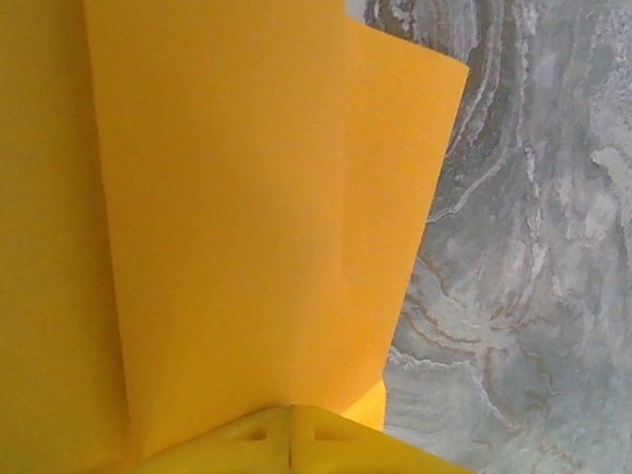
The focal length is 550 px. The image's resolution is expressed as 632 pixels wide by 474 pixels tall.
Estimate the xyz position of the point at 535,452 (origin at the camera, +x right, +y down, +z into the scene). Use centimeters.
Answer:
(7.7, 7.6, 19.8)

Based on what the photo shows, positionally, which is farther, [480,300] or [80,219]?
[480,300]

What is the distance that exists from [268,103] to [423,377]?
0.262 feet

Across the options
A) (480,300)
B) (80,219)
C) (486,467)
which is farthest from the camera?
(486,467)

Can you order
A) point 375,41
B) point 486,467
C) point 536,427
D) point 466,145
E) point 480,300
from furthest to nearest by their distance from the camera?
point 536,427 > point 486,467 > point 480,300 > point 466,145 > point 375,41

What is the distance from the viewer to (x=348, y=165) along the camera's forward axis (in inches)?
3.39

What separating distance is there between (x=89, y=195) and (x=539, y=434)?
0.185 meters

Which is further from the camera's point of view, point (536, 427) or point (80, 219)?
point (536, 427)

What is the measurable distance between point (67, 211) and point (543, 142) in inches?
4.34

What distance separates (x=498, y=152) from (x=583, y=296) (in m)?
0.089

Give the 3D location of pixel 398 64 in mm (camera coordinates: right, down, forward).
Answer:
(13, -27, 88)

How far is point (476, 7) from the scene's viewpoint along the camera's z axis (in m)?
0.099

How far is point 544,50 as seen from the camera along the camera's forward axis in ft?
0.392

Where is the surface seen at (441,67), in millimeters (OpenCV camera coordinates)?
(22, -29, 96)

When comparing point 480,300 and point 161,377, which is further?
point 480,300

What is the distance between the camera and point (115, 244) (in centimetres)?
6.2

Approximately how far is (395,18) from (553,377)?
14.5cm

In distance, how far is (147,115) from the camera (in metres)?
0.060

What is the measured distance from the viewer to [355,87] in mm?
82

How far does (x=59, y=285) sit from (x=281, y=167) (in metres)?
0.032

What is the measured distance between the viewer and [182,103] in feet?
0.204

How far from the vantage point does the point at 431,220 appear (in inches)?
4.29

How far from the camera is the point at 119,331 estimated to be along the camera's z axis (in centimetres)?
6.7
